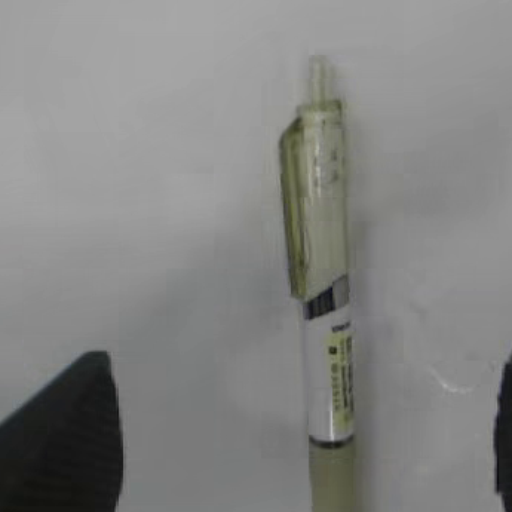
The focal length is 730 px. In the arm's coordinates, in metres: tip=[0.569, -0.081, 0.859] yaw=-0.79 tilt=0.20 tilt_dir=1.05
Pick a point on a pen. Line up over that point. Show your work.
Pen: at (313, 141)
Spot straight below the gripper: (312, 265)
Offset right in the picture ~ 0.001 m
Offset up in the picture ~ 0.029 m
Picture right, in the arm's axes = (cos(yaw), sin(yaw)) = (cos(-0.79), sin(-0.79)) = (0.704, -0.710)
Picture up, in the arm's axes = (-sin(yaw), cos(yaw)) = (0.710, 0.704)
Move = offset right * picture right + offset up * picture up = 0.001 * (0.704, -0.710) + 0.029 * (0.710, 0.704) = (0.021, 0.020) m
Target = tip + move = (0.569, -0.081) + (0.021, 0.020) = (0.590, -0.061) m
Distance to move = sqrt(0.021**2 + 0.020**2) = 0.029 m
Lined up before moving (within 0.02 m)? 0.029 >= 0.02, so no
